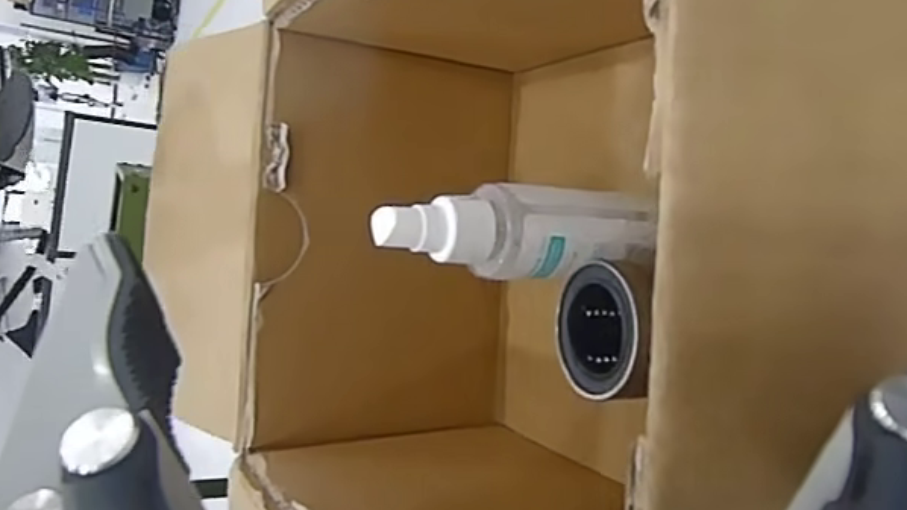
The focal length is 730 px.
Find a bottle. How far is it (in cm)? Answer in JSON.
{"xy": [502, 229], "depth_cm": 28.3}
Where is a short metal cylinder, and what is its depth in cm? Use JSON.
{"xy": [604, 336], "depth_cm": 29.8}
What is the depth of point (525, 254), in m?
0.287
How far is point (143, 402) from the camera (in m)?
0.089
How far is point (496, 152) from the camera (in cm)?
44.7
